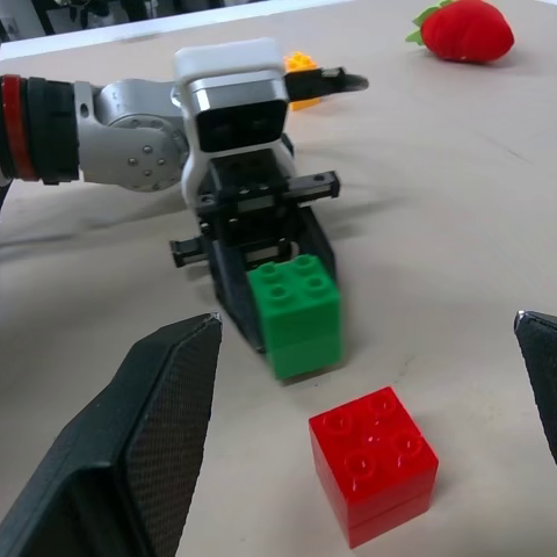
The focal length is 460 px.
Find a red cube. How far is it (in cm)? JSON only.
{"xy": [374, 462], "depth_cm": 14.0}
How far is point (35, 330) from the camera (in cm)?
24.1
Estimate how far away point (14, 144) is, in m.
0.250
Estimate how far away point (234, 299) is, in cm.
21.5
